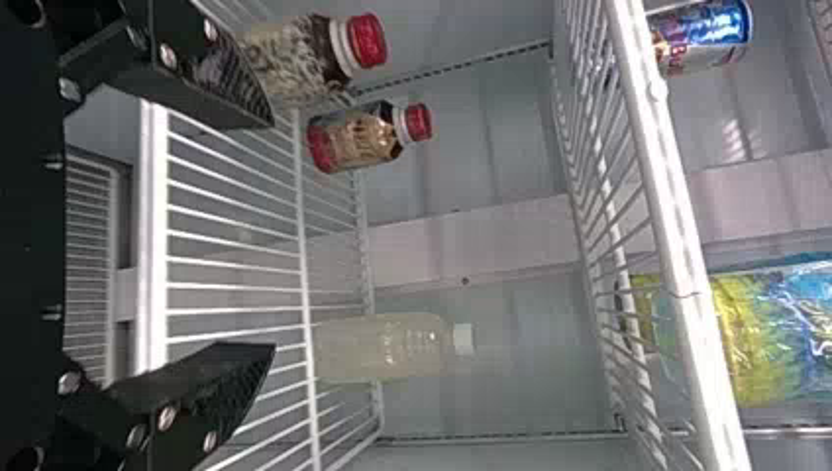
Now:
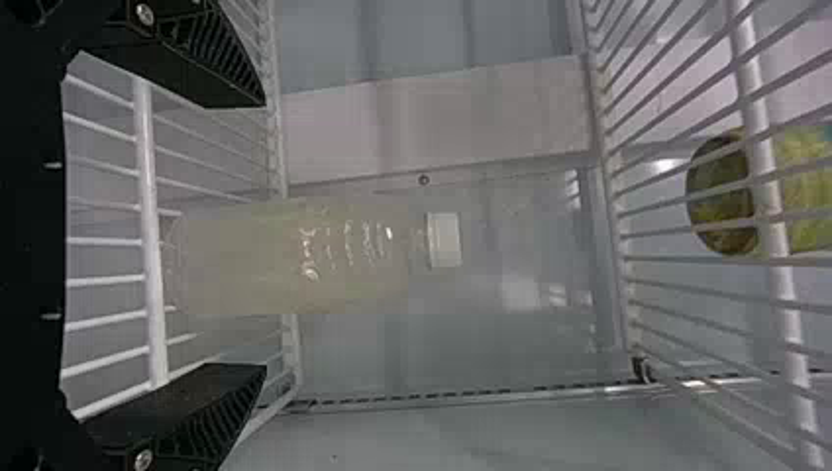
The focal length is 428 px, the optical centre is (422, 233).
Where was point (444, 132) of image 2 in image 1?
[476, 251]
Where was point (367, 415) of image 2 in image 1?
[428, 448]
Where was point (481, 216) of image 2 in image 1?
[506, 307]
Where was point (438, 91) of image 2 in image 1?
[471, 223]
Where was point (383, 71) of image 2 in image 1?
[434, 205]
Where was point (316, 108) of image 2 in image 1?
[391, 237]
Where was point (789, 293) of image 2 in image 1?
[645, 379]
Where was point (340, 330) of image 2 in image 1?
[410, 388]
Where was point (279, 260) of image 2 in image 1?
[373, 353]
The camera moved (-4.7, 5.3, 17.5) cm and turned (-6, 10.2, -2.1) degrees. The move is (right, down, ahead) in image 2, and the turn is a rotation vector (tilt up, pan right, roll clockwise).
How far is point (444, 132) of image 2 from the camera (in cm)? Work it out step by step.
Match in image 1: (476, 251)
Lens distortion: small
Without the rotation = (476, 251) rotated by (6, -10.2, 2.1) degrees = (400, 207)
Parallax in y = 207 - 132 = 75 px
Pixels from centre = 207 - 233 = -26 px
Depth = (focal length * move down - pixels from centre * move ahead) / parallax = (428 * 5.3 - (-26) * 17.5) / 75 = (2268.4 - (-455)) / 75 = 2723.4 / 75 = 36.3 cm
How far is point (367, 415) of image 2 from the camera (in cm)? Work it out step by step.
Match in image 1: (428, 448)
Lens distortion: small
Without the rotation = (428, 448) rotated by (6, -10.2, 2.1) degrees = (346, 396)
Parallax in x = 346 - 367 = -21 px
Pixels from centre = 346 - 422 = -76 px
Depth = (focal length * move right - pixels from centre * move ahead) / parallax = (428 * (-4.7) - (-76) * 17.5) / (-21) = (-2011.6 - (-1330)) / (-21) = -681.6 / (-21) = 32.5 cm
